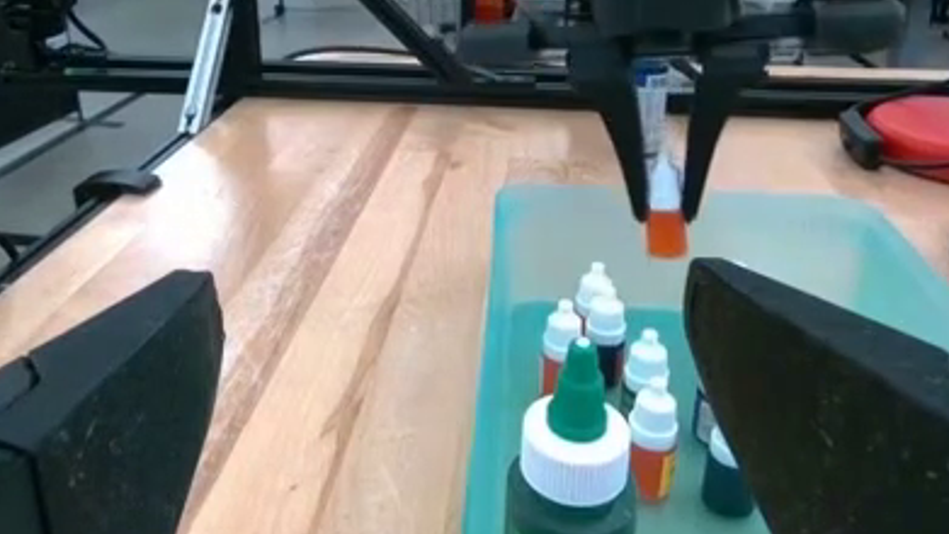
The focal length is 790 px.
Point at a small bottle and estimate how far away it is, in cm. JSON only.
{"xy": [656, 428], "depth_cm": 28.9}
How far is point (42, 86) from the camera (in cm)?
85.4
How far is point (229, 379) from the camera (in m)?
0.376
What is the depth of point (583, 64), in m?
0.345
